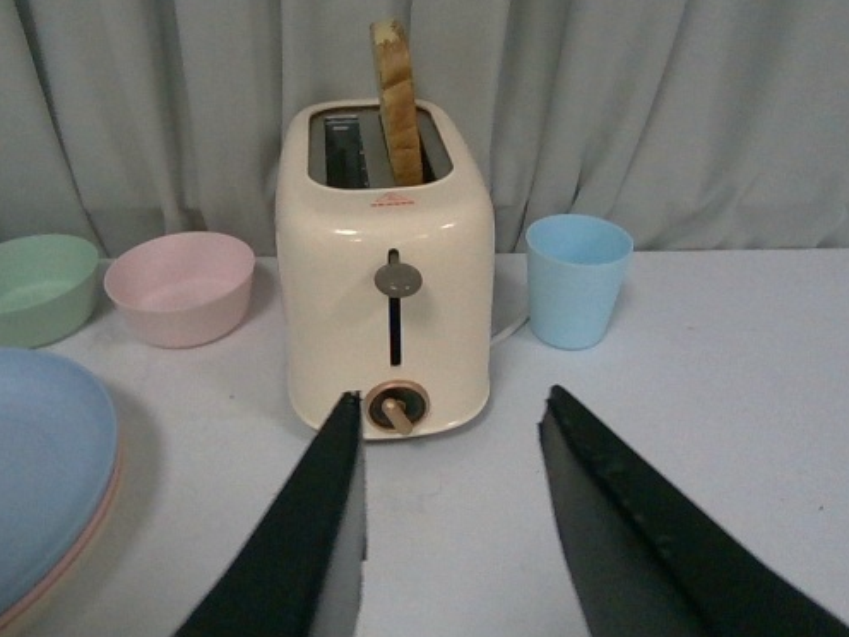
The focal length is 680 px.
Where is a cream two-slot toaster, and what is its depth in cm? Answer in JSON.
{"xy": [387, 266], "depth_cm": 35.8}
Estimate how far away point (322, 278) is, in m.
0.38
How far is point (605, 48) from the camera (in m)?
0.52
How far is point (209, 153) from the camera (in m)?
0.57
